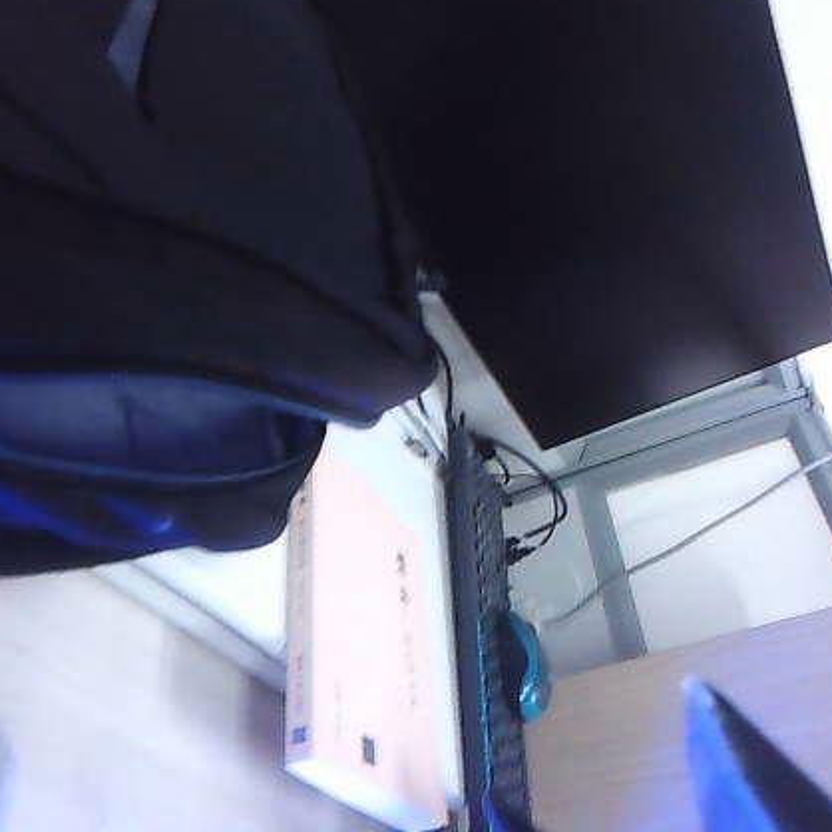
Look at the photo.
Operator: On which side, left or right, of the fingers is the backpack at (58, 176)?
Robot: left
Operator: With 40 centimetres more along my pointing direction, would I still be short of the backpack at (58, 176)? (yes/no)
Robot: no
